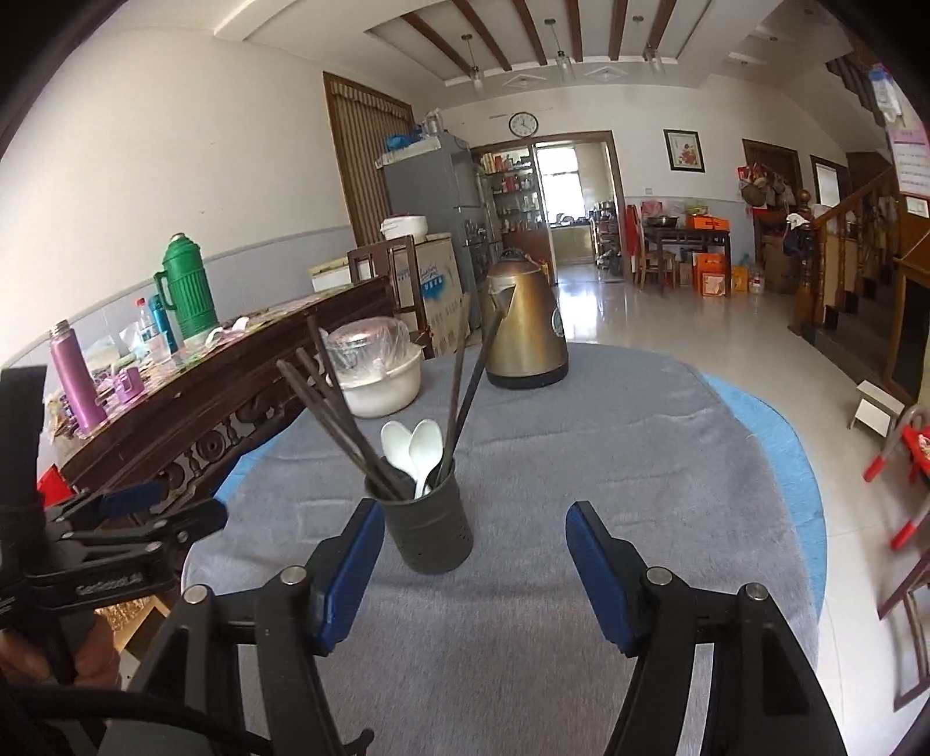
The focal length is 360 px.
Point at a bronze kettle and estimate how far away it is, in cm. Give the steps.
Location: (528, 355)
Edge pixels: (518, 260), (529, 388)
Apparent size = sqrt((529 - 518)^2 + (388 - 260)^2) = 128 px
Physical size: about 21.8 cm
Distance = focal length * physical size / apparent size = 360 * 21.8 / 128 = 61.3 cm
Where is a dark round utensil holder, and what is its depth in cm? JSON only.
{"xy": [430, 531], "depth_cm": 28.5}
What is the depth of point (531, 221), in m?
4.09
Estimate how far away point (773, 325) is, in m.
2.21
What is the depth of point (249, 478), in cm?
50.7
